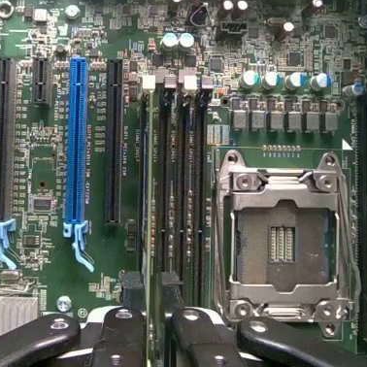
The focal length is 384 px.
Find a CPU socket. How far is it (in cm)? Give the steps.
Pixel: (283, 236)
Opposite edges: (216, 241), (350, 244)
Size in the image = √((350 - 216)² + (244 - 241)²) = 134 px
True size ≈ 7.7 cm
Distance from the camera = focal length × true size / size in the image = 384 × 7.7 / 134 = 22.1 cm
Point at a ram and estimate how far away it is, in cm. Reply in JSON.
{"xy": [146, 191], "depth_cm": 21.2}
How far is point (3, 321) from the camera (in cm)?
20.5
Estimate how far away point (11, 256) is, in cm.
21.4
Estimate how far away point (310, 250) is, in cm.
21.4
